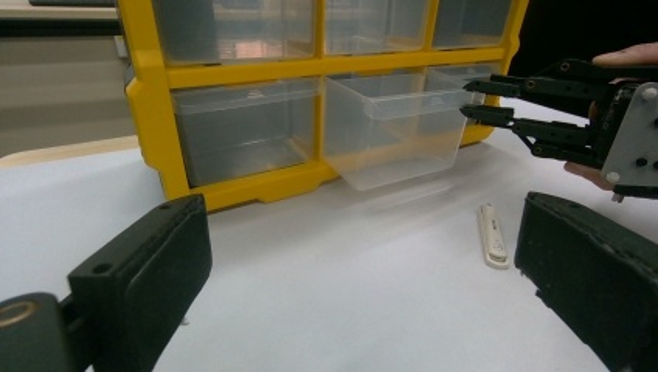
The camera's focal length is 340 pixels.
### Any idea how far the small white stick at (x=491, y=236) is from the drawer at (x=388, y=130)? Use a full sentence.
distance from the small white stick at (x=491, y=236) to the drawer at (x=388, y=130) is roughly 11.5 centimeters

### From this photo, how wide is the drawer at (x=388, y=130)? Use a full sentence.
Edge to edge, the drawer at (x=388, y=130) spans 12.2 centimeters.

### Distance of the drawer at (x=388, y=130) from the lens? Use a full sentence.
The z-distance from the camera to the drawer at (x=388, y=130) is 26.3 centimeters.

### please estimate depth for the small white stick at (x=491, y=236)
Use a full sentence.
The small white stick at (x=491, y=236) sits 26.3 centimeters from the camera.

